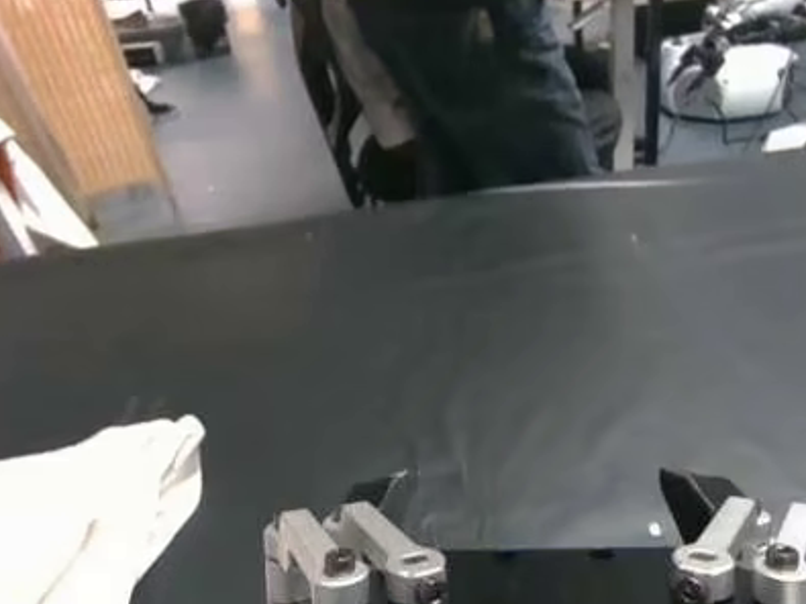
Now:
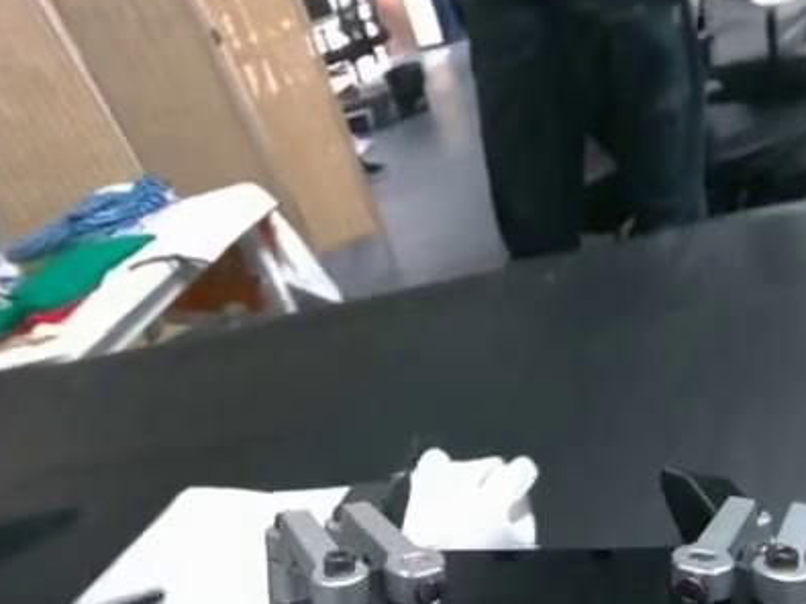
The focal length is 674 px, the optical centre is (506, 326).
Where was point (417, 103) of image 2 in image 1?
[217, 43]
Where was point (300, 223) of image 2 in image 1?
[60, 161]
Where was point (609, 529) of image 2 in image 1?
[323, 489]
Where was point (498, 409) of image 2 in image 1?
[231, 369]
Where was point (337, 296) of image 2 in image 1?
[89, 244]
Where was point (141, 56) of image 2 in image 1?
out of view
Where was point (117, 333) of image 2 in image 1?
out of view
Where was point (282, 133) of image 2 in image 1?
[37, 54]
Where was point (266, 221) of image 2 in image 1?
out of view
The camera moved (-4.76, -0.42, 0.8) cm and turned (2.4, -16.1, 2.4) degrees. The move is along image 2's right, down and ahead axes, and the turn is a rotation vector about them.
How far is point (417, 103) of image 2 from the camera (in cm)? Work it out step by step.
Match in image 1: (217, 43)
Lens distortion: small
With the camera's turn undone = (217, 43) rotated by (-2.4, 16.1, -2.4) degrees = (415, 103)
Disparity in x = 415 - 417 = -2 px, too small to triangulate
Depth: about 521.6 cm
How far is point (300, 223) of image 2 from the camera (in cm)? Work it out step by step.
Match in image 1: (60, 161)
Lens distortion: small
With the camera's turn undone = (60, 161) rotated by (-2.4, 16.1, -2.4) degrees = (292, 222)
Disparity in x = 292 - 300 = -8 px, too small to triangulate
Depth: about 233.7 cm
